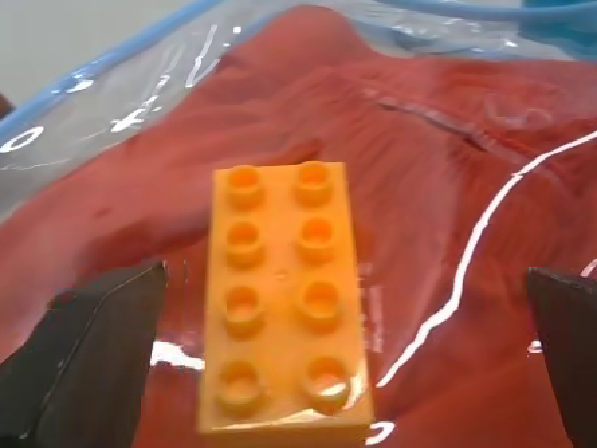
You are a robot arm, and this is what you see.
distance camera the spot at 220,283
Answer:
approx. 112 mm
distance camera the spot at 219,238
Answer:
approx. 119 mm
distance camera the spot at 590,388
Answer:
approx. 75 mm
